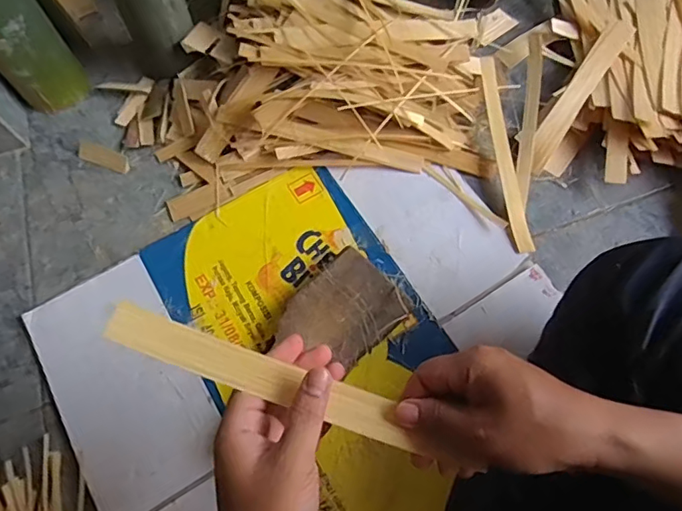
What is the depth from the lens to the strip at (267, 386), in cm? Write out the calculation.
Opposite edges: (108, 319), (407, 432)
Actual size parallel to the image plane ≈ 21.8 cm
Size in the image = √((407 - 108)² + (432 - 319)²) = 320 px
Focal length ≈ 530 px
Depth = focal length · actual size / size in the image = 530 · 21.8 / 320 = 36.1 cm
